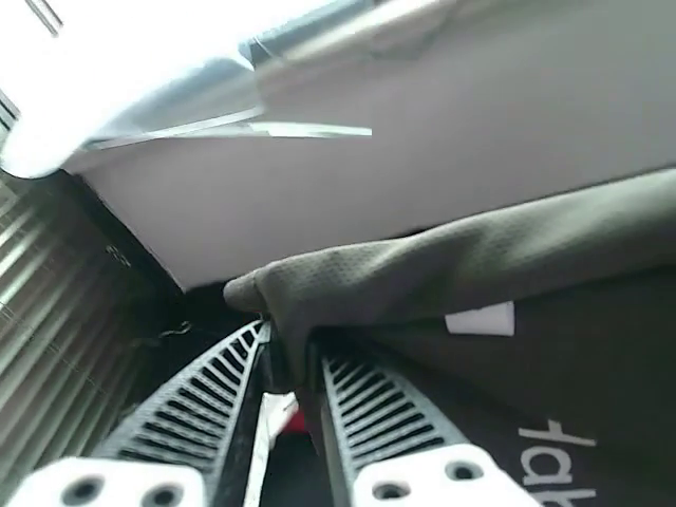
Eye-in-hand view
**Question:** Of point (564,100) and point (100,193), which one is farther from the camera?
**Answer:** point (100,193)

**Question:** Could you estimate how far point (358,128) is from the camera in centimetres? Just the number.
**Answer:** 65.1

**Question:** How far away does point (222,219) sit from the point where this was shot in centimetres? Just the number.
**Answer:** 78.3

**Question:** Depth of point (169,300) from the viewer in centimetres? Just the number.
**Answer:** 86.5

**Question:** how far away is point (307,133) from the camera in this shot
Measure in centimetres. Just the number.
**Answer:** 65.6

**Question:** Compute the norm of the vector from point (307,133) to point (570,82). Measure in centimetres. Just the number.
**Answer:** 33.1

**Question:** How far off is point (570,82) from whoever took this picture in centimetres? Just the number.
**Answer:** 58.2

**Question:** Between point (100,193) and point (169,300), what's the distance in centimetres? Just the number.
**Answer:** 22.3

